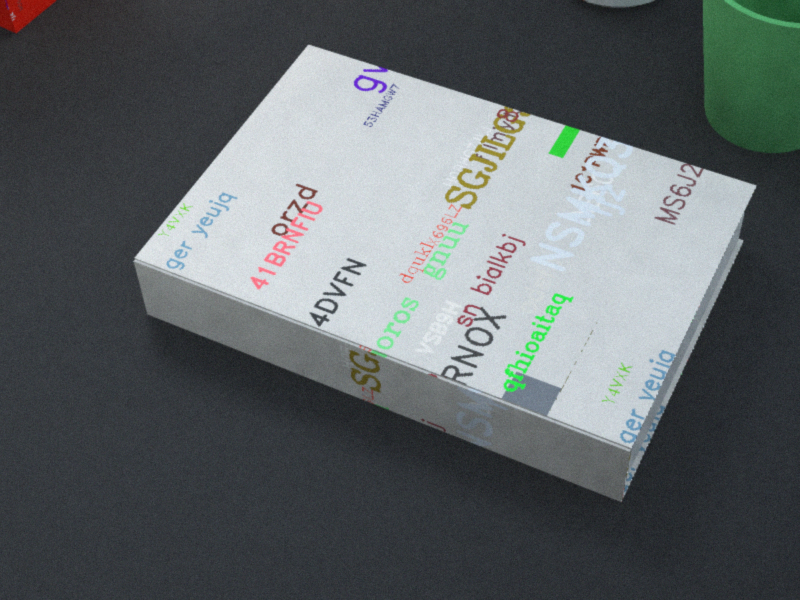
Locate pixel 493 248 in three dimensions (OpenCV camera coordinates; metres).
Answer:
(0.037, -0.021, 0.571)

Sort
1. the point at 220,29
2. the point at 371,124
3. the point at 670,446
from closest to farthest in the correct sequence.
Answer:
the point at 670,446, the point at 371,124, the point at 220,29

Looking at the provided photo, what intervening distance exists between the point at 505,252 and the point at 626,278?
0.049 m

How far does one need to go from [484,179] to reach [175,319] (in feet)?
0.461

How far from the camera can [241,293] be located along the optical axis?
1.836 ft

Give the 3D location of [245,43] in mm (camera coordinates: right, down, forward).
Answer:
(-76, -127, 709)

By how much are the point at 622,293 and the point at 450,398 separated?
7.9 centimetres

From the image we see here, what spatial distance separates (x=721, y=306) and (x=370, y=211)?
0.150 metres

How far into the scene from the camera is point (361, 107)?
626 mm

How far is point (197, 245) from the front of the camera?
57.7 centimetres

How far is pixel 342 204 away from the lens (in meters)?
0.589

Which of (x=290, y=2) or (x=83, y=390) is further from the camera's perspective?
(x=290, y=2)

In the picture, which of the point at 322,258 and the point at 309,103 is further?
the point at 309,103

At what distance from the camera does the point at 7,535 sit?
53.3 centimetres

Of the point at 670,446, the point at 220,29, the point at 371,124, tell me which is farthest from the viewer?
the point at 220,29

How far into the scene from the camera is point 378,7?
28.49 inches

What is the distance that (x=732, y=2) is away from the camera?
1.939 feet

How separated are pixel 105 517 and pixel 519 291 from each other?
0.588 ft

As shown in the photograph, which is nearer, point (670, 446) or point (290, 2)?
point (670, 446)

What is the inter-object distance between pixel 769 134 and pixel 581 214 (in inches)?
4.50

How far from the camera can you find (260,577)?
0.519 metres

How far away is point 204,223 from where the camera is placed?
23.00 inches

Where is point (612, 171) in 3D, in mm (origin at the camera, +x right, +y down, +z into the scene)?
(88, -53, 596)
